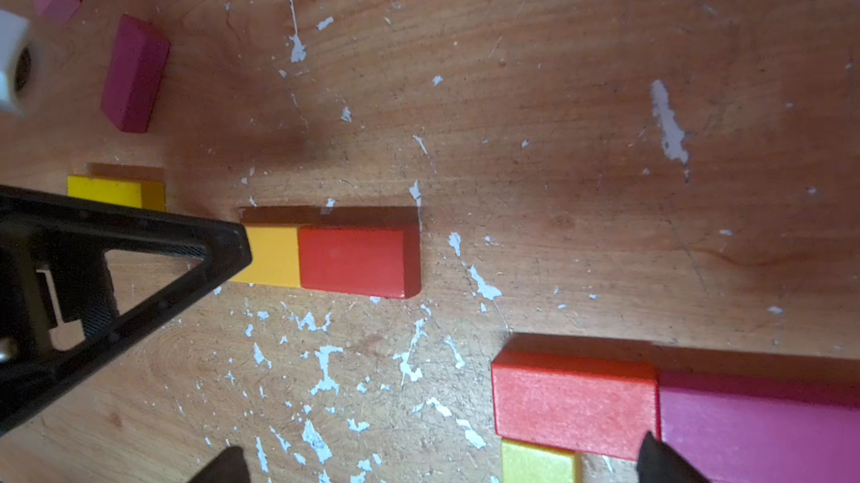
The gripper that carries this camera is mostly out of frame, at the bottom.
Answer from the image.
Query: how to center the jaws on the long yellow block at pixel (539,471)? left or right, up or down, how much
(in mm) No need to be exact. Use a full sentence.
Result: For the TCP to aim directly at the long yellow block at pixel (539,471), the required in-plane correction is 36 millimeters to the right and 59 millimeters down.
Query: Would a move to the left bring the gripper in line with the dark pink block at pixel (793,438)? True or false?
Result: false
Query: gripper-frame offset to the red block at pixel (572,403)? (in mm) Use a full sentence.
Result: You'd move 45 millimeters to the right, 30 millimeters down and 46 millimeters forward.
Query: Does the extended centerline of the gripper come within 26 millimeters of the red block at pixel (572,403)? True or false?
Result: false
